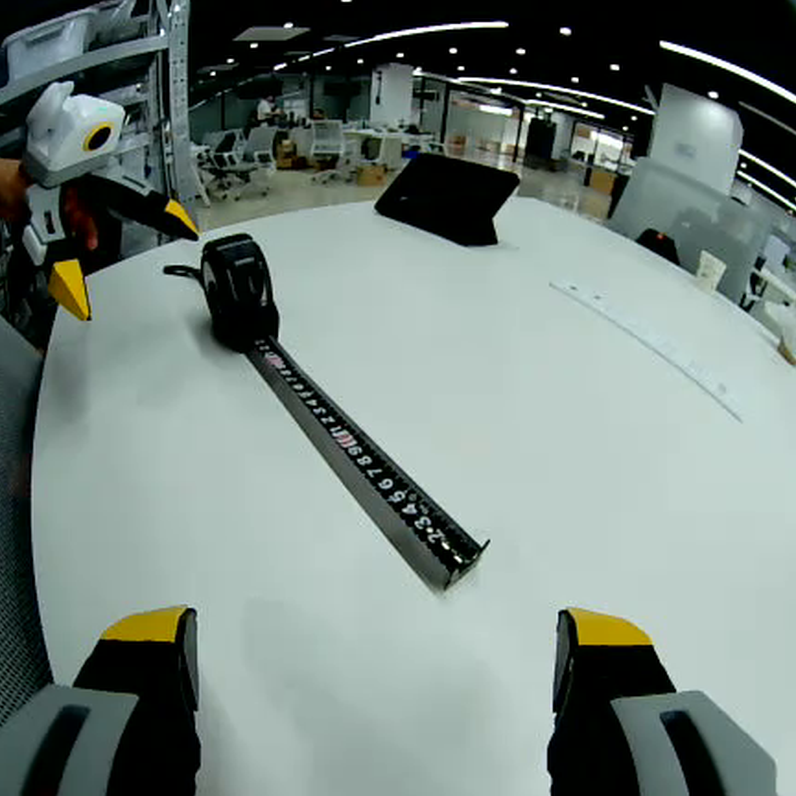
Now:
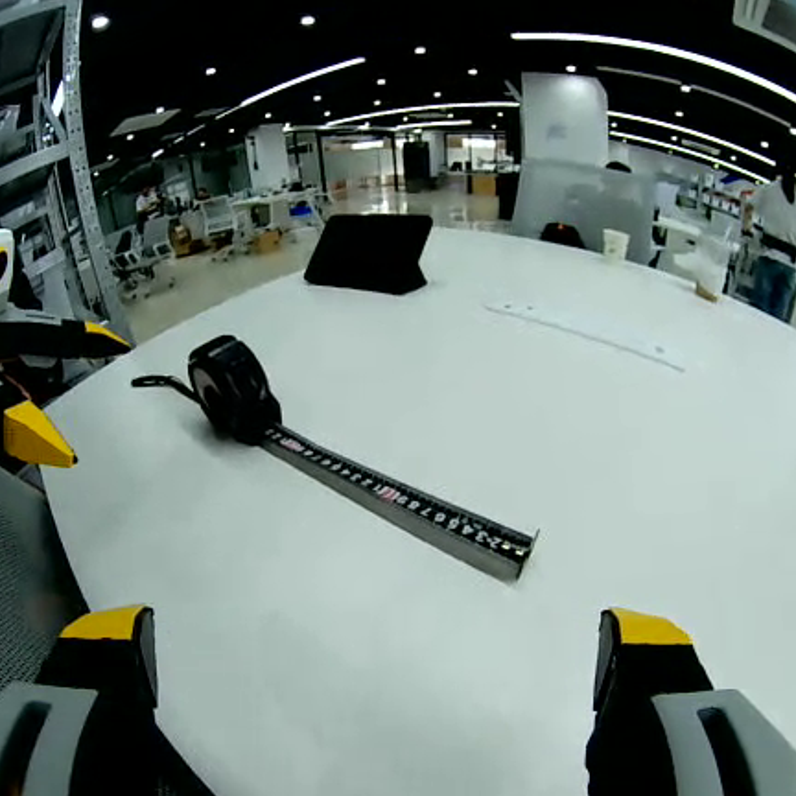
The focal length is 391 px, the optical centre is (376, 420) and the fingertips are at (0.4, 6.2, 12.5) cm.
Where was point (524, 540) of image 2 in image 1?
[469, 547]
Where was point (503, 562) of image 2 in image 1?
[435, 564]
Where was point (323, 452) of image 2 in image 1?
[301, 375]
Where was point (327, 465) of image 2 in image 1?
[298, 389]
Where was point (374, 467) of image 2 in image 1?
[344, 406]
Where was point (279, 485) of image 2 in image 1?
[247, 397]
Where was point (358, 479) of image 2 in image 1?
[321, 414]
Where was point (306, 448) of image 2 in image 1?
[287, 367]
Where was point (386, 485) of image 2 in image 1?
[346, 429]
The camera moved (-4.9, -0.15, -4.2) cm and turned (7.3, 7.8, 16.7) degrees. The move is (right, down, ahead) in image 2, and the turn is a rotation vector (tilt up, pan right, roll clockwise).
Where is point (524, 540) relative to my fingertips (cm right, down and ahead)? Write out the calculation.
Match in image 1: (469, 547)
Lens distortion: too large to triangulate
Depth ≈ 21.4 cm
Right of the camera ≈ 8.8 cm
Down from the camera ≈ 7.2 cm
Offset = (right, down, depth) - fingertips = (8.8, 7.2, 21.4) - (0.4, 6.2, 12.5) = (8.4, 1.0, 8.9) cm
Between the fingers? no
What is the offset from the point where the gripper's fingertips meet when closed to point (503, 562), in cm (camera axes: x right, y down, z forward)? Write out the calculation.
Match in image 1: (435, 564)
Lens distortion: too large to triangulate
Depth ≈ 21.0 cm
Right of the camera ≈ 7.4 cm
Down from the camera ≈ 8.4 cm
Offset = (right, down, depth) - fingertips = (7.4, 8.4, 21.0) - (0.4, 6.2, 12.5) = (7.0, 2.2, 8.5) cm
Between the fingers? no
